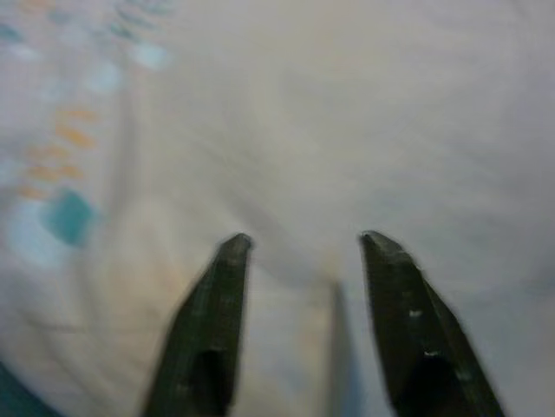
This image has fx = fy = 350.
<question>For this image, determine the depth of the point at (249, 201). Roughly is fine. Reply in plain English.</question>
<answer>Relative to the camera, the point at (249, 201) sits at a depth of 156 mm.</answer>
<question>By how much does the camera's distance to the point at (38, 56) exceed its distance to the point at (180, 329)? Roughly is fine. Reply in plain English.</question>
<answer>Compared with the point at (180, 329), the point at (38, 56) is farther from the lens by 166 mm.</answer>
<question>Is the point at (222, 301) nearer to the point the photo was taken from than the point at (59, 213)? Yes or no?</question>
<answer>Yes.</answer>
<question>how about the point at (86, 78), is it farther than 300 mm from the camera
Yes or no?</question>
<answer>No.</answer>
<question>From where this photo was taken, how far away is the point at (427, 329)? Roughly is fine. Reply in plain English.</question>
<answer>The point at (427, 329) has a depth from the camera of 72 mm.</answer>
